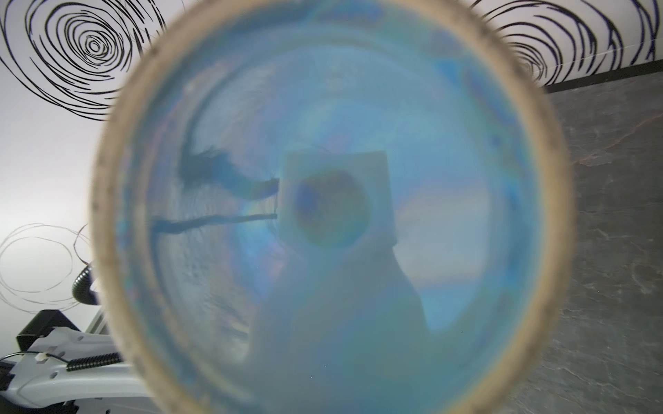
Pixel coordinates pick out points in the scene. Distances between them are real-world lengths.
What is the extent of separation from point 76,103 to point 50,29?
0.457 feet

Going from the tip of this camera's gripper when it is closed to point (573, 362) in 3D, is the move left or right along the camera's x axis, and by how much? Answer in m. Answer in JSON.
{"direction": "right", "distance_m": 0.235}

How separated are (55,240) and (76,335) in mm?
440

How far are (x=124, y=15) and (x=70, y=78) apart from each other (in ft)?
0.590

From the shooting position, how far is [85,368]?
247 mm

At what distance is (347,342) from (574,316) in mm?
250

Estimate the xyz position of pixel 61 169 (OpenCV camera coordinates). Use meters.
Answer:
(-0.603, -0.077, 0.531)

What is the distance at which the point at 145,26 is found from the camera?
0.551m

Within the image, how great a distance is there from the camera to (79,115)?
1.739ft

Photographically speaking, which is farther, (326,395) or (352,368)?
(352,368)

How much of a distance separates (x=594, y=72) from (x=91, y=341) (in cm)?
75.3

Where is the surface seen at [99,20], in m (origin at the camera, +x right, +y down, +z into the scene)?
(-0.503, -0.390, 0.517)

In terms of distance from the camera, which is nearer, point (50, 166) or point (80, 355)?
point (80, 355)

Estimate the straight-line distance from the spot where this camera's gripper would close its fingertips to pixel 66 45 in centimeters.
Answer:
79.1

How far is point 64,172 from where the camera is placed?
0.534m

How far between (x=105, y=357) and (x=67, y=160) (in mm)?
517

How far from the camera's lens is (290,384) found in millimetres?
138

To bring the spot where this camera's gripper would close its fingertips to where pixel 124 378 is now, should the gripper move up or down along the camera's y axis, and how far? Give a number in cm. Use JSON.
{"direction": "down", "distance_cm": 12.3}

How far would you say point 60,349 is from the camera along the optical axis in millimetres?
255

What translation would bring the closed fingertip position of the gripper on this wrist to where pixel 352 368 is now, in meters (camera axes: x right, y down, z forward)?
(0.018, 0.039, 0.041)

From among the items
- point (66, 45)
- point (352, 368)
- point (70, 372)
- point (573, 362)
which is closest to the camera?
point (352, 368)

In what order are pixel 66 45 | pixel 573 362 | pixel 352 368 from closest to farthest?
1. pixel 352 368
2. pixel 573 362
3. pixel 66 45

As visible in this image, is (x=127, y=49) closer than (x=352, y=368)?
No

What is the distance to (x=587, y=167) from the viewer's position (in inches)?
10.96

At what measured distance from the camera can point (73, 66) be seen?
513mm

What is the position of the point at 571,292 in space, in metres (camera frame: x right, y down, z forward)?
(0.255, 0.083, 0.238)

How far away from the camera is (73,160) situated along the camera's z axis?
53.6cm
